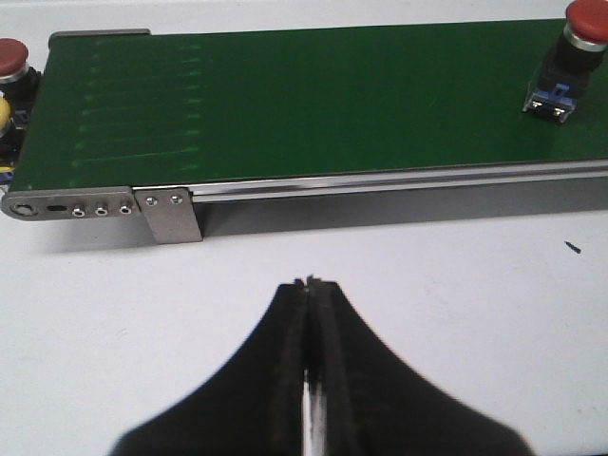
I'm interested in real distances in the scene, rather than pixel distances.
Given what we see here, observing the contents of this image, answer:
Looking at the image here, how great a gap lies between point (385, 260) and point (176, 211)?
6.19 inches

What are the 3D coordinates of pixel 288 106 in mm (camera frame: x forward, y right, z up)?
(338, -12, 73)

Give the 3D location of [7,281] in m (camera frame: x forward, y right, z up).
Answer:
(0.331, -0.210, -0.053)

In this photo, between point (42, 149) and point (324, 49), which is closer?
point (42, 149)

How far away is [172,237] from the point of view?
34.4 cm

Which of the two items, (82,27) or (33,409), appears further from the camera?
(82,27)

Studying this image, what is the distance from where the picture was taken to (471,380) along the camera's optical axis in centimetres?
30.7

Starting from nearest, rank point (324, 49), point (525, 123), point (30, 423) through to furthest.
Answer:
point (30, 423) < point (525, 123) < point (324, 49)

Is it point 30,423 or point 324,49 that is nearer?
point 30,423

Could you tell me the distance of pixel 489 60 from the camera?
14.57 inches

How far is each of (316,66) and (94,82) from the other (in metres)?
0.165

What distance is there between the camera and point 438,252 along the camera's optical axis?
1.176 ft

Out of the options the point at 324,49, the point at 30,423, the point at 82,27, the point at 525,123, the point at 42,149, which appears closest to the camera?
the point at 30,423

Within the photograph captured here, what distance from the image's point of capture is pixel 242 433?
0.060m

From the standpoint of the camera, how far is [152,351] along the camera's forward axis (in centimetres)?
30.9

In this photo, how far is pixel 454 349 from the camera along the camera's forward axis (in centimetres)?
31.7

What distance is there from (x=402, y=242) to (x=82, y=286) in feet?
0.776

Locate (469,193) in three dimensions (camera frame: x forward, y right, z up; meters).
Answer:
(0.390, 0.138, 0.011)

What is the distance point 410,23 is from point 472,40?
0.140 meters

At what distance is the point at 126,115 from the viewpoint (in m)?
0.329

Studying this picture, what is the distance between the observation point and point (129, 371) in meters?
0.301

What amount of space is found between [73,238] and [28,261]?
33mm

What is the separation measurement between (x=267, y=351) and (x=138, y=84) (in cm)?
30.8
